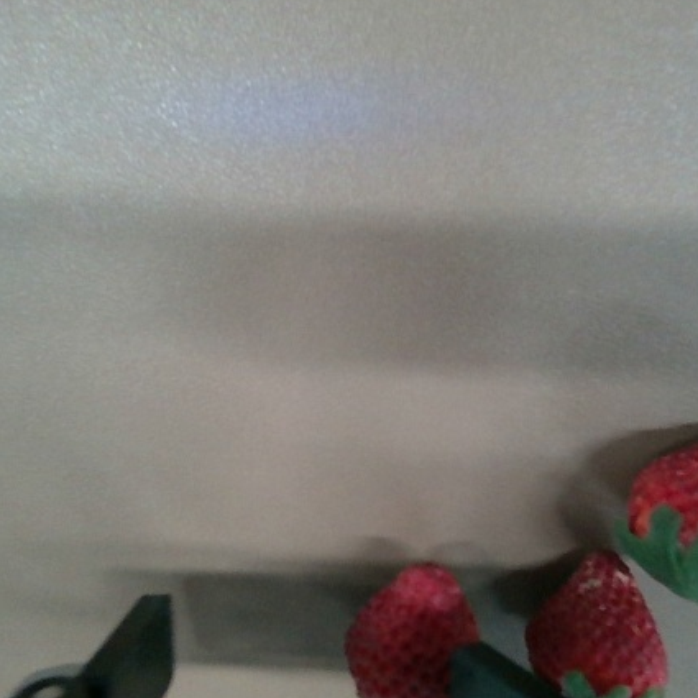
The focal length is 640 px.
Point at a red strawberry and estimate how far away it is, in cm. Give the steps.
Location: (403, 639)
Edges: (354, 625), (451, 661)
Apparent size = sqrt((451 - 354)^2 + (661 - 625)^2) = 103 px
True size ≈ 2.4 cm
Depth = focal length * true size / apparent size = 640 * 2.4 / 103 = 14.9 cm
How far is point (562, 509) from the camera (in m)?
0.152
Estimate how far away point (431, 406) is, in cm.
14.5
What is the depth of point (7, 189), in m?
0.132
